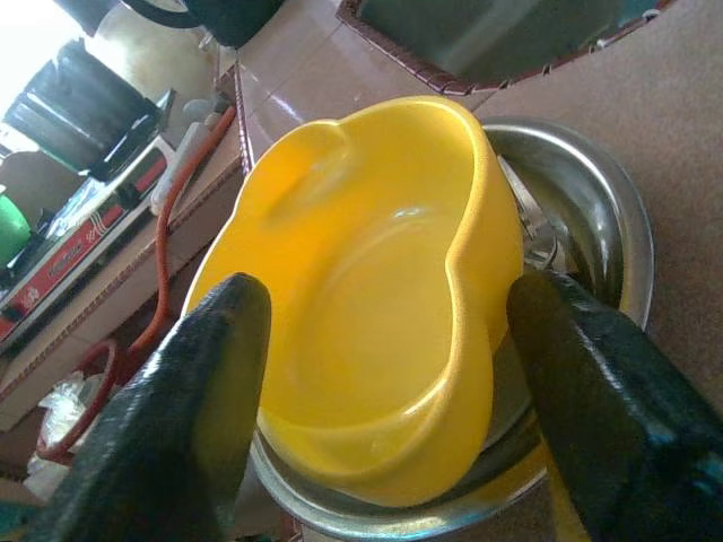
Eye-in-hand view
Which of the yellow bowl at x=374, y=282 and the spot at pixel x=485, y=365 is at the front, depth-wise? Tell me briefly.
Going with the spot at pixel x=485, y=365.
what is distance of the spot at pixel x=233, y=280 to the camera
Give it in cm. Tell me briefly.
9.5 cm.
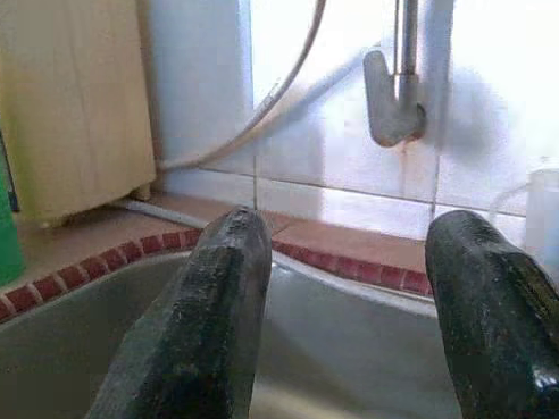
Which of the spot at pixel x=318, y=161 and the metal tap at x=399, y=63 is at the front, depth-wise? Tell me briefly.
Going with the metal tap at x=399, y=63.
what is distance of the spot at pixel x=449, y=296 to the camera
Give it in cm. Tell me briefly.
8.4 cm.
